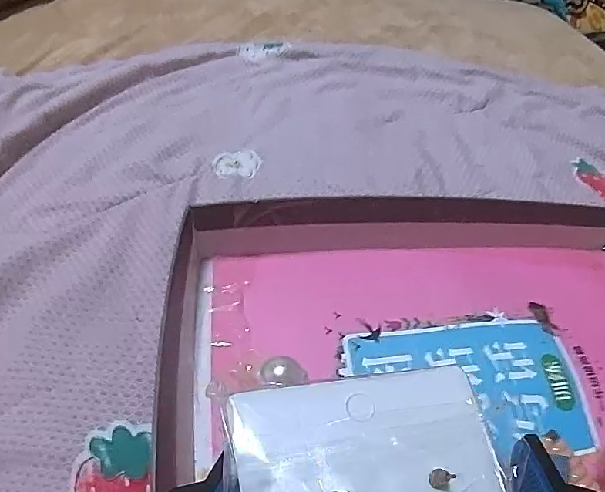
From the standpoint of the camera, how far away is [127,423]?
7.69 inches

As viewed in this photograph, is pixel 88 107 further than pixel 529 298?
Yes

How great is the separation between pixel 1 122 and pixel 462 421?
45.3cm

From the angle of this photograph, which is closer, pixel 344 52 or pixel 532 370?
pixel 532 370

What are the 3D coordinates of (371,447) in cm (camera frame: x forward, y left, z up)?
(10.2, -1.5, -4.6)

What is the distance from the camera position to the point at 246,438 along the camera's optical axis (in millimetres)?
100

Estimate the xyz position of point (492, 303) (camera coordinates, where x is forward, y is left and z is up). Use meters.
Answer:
(0.256, -0.109, -0.031)

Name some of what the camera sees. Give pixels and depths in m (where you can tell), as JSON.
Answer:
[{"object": "clear earring bag", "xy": [363, 463]}, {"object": "blue card", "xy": [532, 392], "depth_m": 0.210}, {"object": "lilac strawberry-print blanket", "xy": [35, 301], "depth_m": 0.236}, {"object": "pink-lined tray", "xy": [405, 216], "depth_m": 0.274}]

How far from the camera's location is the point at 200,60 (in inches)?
18.25

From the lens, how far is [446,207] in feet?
0.897

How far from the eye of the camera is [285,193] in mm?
312

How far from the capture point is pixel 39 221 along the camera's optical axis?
282 mm

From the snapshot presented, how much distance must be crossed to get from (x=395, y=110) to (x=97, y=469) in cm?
36.0

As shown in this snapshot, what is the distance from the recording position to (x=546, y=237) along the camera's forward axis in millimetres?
290

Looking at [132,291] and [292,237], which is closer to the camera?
[132,291]

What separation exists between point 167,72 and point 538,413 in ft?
1.417

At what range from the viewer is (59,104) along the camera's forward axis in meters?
0.383

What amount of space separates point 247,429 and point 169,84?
1.286 ft
